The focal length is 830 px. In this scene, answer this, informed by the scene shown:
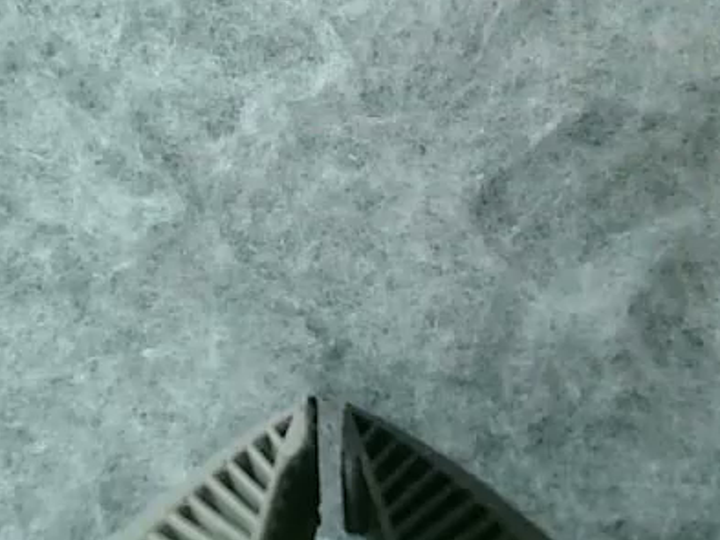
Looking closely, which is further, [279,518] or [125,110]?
[125,110]

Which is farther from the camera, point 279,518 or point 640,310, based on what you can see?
point 640,310

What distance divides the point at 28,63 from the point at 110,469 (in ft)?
0.26

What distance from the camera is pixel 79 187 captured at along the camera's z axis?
0.513 ft

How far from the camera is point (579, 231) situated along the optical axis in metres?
0.15

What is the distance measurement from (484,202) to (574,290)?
0.02m

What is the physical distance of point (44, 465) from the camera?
143mm

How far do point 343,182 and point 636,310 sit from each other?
0.06 meters

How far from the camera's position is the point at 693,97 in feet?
0.50

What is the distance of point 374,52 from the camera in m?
0.16

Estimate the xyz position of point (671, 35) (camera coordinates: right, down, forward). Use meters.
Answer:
(0.059, -0.044, 0.157)

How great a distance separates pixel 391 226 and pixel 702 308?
0.186 feet

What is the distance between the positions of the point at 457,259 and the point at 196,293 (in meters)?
0.05

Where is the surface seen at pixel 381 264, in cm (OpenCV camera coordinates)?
(0.4, -0.1, 14.8)

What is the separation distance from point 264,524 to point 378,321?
5.1 cm

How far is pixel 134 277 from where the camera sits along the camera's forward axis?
5.94 inches

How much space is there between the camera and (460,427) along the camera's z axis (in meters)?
0.14

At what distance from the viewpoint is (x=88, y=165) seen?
157 mm

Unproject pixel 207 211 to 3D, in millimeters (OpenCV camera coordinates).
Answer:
(-27, -10, 153)

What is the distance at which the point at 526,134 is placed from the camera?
6.02 inches

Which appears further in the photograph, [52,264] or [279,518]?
[52,264]
